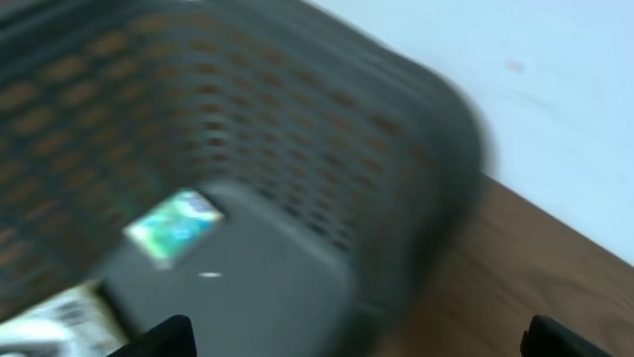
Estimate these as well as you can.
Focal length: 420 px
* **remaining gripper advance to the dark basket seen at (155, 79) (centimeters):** 29.3
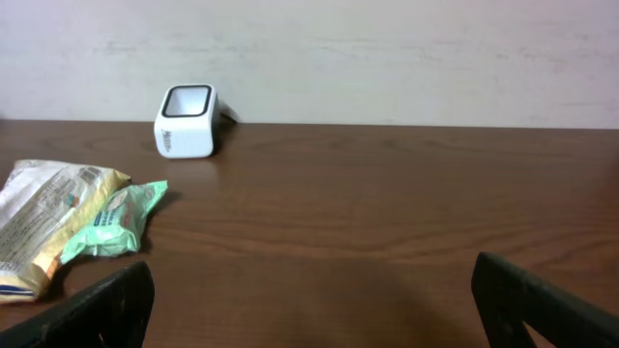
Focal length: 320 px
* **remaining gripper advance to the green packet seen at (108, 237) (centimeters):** 17.7
